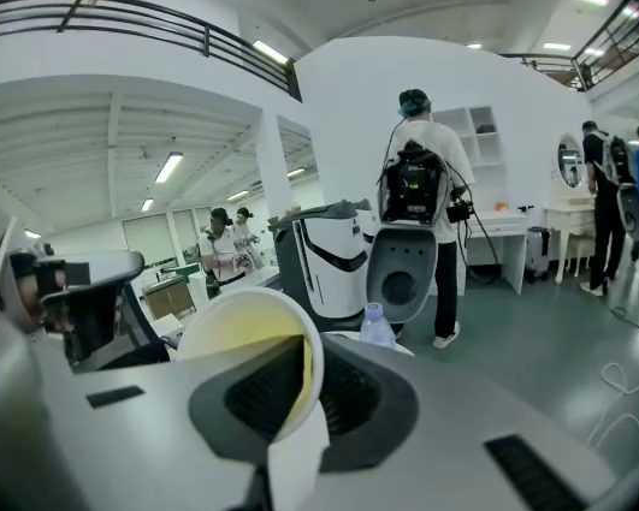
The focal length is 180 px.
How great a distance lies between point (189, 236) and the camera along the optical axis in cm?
474.3

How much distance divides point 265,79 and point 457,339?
3.519 metres

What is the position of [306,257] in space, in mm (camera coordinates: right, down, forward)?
(-93, 18, 1281)

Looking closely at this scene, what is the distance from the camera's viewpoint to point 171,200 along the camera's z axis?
420.1 centimetres

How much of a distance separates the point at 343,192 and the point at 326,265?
1469 mm

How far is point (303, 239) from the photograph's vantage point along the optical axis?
125.5 cm

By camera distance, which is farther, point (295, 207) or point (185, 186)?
point (185, 186)

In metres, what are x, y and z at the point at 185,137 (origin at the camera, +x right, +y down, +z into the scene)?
(-1.893, -1.675, 1.906)

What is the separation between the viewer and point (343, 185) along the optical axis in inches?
91.36

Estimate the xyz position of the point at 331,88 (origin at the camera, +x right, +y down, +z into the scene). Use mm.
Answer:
(200, -2309, 1951)

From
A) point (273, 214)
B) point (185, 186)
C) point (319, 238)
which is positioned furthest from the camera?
point (185, 186)

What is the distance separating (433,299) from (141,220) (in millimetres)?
6728

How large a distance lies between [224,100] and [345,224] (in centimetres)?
167.2

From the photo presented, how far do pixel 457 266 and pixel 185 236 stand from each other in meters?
6.247

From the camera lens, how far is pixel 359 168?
7.026 ft

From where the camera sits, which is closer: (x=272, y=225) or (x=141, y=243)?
(x=272, y=225)

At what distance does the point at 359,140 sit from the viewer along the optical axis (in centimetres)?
202.0

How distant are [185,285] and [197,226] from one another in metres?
2.487

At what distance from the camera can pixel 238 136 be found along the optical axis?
238.9cm

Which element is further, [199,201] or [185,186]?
[199,201]

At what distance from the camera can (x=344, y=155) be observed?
2187mm

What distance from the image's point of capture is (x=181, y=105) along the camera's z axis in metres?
1.286

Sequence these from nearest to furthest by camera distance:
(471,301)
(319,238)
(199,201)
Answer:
(319,238) → (471,301) → (199,201)
